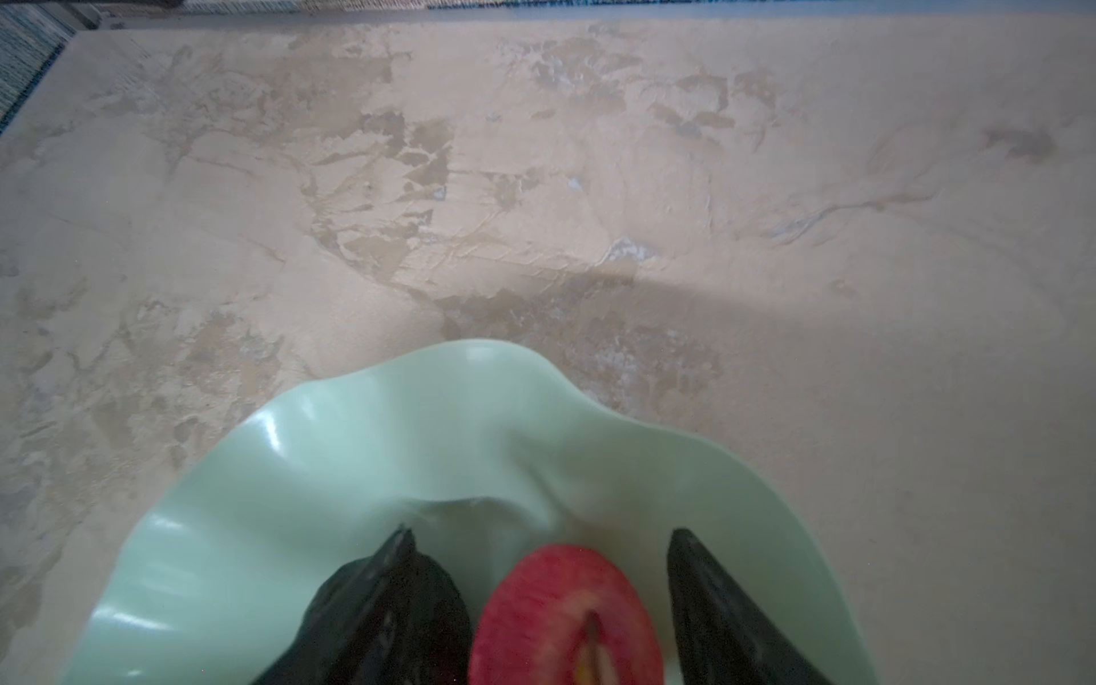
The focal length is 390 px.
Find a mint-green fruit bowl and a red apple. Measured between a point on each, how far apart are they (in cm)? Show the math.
Mint-green fruit bowl: pixel (454, 440), depth ≈ 12.3 cm
Red apple: pixel (565, 629), depth ≈ 9.5 cm
Difference across the image ≈ 5.0 cm
Depth difference = 12.3 - 9.5 = 2.8 cm
Distance = sqrt(difference across the image^2 + depth difference^2) = sqrt(5.0^2 + 2.8^2) = 5.7 cm
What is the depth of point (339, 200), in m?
0.234
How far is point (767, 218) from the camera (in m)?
0.173
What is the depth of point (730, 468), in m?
0.094
